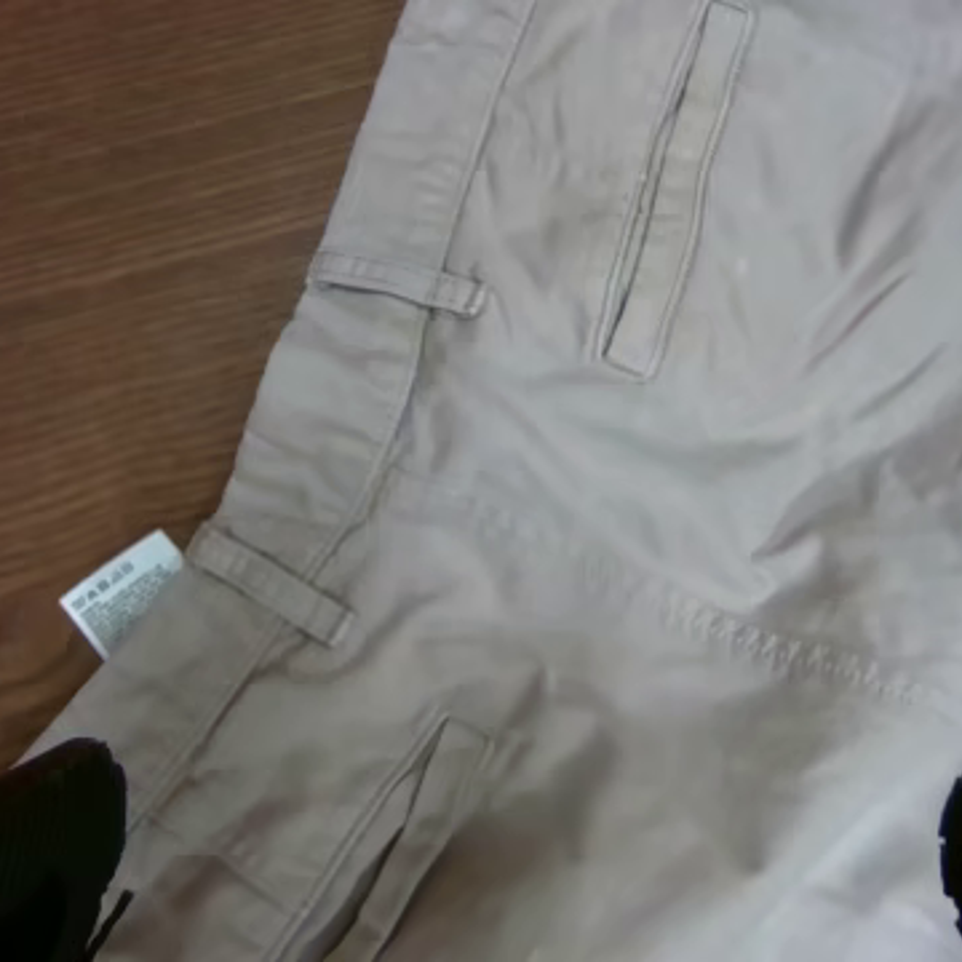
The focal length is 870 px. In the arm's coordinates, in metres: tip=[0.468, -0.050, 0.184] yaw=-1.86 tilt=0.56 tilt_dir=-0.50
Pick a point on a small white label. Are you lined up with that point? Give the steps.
Small white label: pixel (105, 602)
Where the gripper would land: (459, 639)
Error right in the image ≈ -0.111 m
Error up in the image ≈ 0.011 m
Image right, in the arm's axes = (cos(yaw), sin(yaw)) = (cos(-1.86), sin(-1.86)) = (-0.285, -0.958)
Image up, in the arm's axes = (-sin(yaw), cos(yaw)) = (0.958, -0.285)
Move = error right * image right + error up * image up = -0.111 * (-0.285, -0.958) + 0.011 * (0.958, -0.285) = (0.042, 0.103) m
New position = tip + move = (0.468, -0.050) + (0.042, 0.103) = (0.510, 0.053) m
Distance to move = sqrt(0.042^2 + 0.103^2) = 0.111 m
Lined up (within 0.02 m)? 0.111 >= 0.02, so no
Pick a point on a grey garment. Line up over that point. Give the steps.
Grey garment: pixel (813, 468)
Where the gripper would land: (459, 639)
Error right in the image ≈ 0.122 m
Error up in the image ≈ 0.058 m
Image right, in the arm's axes = (cos(yaw), sin(yaw)) = (cos(-1.86), sin(-1.86)) = (-0.285, -0.958)
Image up, in the arm's axes = (-sin(yaw), cos(yaw)) = (0.958, -0.285)
Move = error right * image right + error up * image up = 0.122 * (-0.285, -0.958) + 0.058 * (0.958, -0.285) = (0.021, -0.133) m
New position = tip + move = (0.468, -0.050) + (0.021, -0.133) = (0.489, -0.183) m
Distance to move = sqrt(0.021^2 + (-0.133)^2) = 0.135 m
Already lined up (within 0.02 m)? 0.135 >= 0.02, so no
